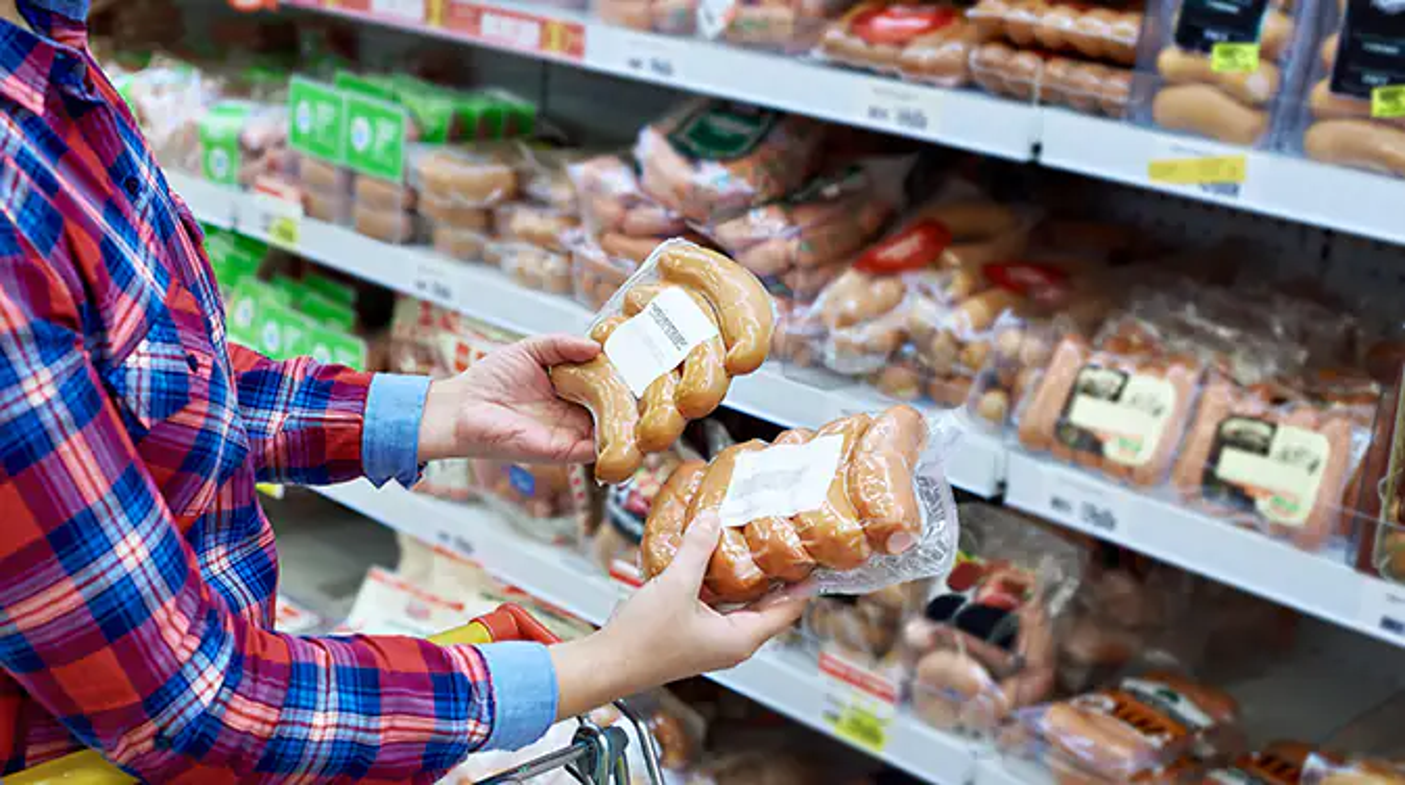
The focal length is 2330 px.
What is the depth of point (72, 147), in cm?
142.7
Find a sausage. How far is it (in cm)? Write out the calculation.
Pixel: (733, 541)
Edge pixels: (721, 452), (735, 602)
Size in the image = sqrt((735 - 721)^2 + (602 - 452)^2) = 151 px
True size: about 10.5 cm
Depth = focal length * true size / size in the image = 2330 * 10.5 / 151 = 162.0 cm
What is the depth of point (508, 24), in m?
2.438
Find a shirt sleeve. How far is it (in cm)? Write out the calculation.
Pixel: (393, 429)
Edge pixels: (387, 481), (399, 376)
Size in the image = sqrt((399 - 387)^2 + (481 - 376)^2) = 106 px
True size: about 8.1 cm
Depth = focal length * true size / size in the image = 2330 * 8.1 / 106 = 178.0 cm
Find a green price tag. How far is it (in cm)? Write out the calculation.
Pixel: (374, 138)
Edge pixels: (364, 97), (387, 178)
Size in the image = sqrt((387 - 364)^2 + (178 - 97)^2) = 84 px
True size: about 9.6 cm
Depth = focal length * true size / size in the image = 2330 * 9.6 / 84 = 266.3 cm
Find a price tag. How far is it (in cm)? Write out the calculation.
Pixel: (856, 702)
Edge pixels: (827, 652), (884, 748)
Size in the image = sqrt((884 - 827)^2 + (748 - 652)^2) = 112 px
True size: about 10.7 cm
Depth = focal length * true size / size in the image = 2330 * 10.7 / 112 = 222.6 cm
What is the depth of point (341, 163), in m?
2.671
